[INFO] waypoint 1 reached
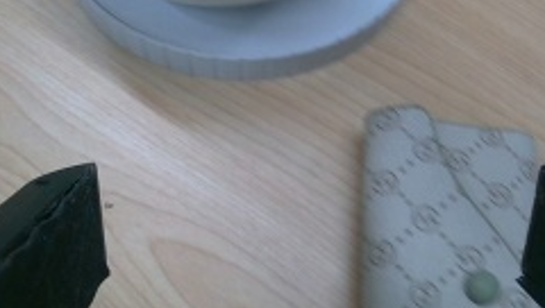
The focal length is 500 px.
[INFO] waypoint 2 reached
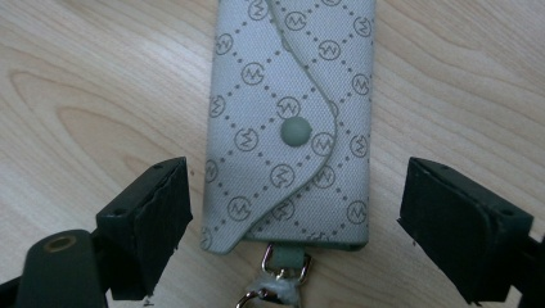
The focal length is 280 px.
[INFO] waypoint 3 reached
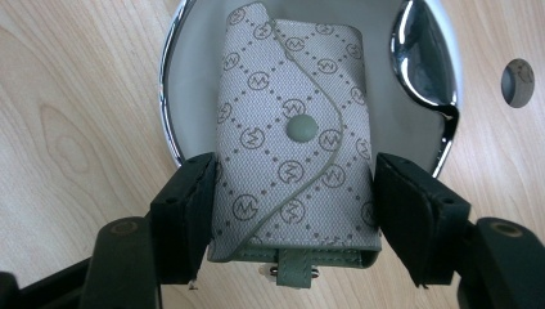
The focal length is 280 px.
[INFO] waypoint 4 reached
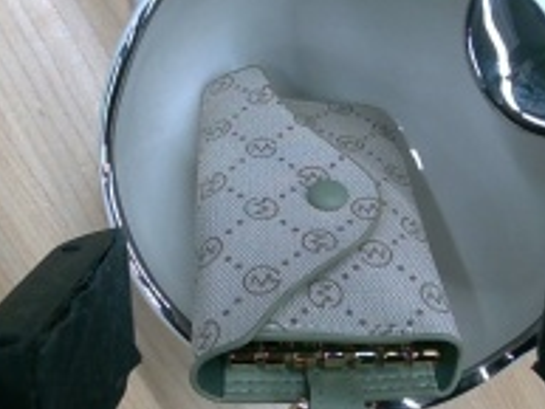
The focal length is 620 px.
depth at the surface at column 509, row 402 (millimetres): 251
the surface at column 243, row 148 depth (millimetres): 172
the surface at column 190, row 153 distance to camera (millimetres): 194
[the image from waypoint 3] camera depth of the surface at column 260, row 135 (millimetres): 89
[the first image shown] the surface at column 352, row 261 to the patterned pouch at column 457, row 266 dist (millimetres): 37
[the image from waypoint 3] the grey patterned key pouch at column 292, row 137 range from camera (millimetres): 89
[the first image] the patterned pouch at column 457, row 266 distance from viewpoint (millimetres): 152
